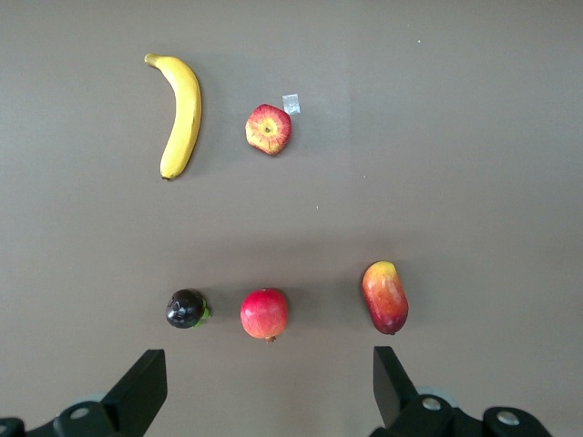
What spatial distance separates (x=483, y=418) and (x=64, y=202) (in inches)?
26.16

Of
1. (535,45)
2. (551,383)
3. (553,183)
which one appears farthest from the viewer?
(551,383)

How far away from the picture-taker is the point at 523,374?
620 mm

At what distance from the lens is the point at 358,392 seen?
2.086 feet

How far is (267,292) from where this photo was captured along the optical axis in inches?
22.59

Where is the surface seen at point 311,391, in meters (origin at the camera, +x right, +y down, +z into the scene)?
(0.030, 0.308, 0.638)

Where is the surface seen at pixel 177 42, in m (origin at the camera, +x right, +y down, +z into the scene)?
(-0.181, -0.278, 0.541)

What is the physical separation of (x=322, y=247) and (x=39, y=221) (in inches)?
19.05

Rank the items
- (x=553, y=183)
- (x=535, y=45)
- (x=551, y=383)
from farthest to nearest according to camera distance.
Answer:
(x=551, y=383), (x=553, y=183), (x=535, y=45)

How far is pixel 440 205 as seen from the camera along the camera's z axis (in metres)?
0.572

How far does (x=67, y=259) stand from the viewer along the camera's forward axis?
60.7 cm

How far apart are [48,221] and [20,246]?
0.070 m

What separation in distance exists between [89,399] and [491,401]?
2.420ft

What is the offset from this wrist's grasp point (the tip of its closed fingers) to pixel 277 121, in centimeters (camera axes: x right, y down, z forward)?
(-1.4, -20.9, 35.0)

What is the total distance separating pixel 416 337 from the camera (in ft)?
2.013

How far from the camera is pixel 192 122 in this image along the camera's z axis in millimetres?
529

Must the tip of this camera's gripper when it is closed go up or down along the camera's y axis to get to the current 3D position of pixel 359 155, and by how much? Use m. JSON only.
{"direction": "up", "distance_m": 0.169}

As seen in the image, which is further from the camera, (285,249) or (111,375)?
(111,375)

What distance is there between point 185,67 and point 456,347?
0.642m

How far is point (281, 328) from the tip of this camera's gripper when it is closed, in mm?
412

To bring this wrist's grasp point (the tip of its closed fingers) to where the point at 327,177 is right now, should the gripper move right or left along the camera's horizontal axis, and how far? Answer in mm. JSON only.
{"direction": "right", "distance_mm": 64}

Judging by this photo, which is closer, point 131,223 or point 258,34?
point 258,34

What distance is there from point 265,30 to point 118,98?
255 mm

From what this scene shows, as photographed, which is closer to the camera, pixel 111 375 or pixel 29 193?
pixel 29 193

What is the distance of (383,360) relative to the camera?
0.137 metres

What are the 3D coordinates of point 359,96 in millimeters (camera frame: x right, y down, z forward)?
(101, -195, 546)

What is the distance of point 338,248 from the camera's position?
58.9 cm
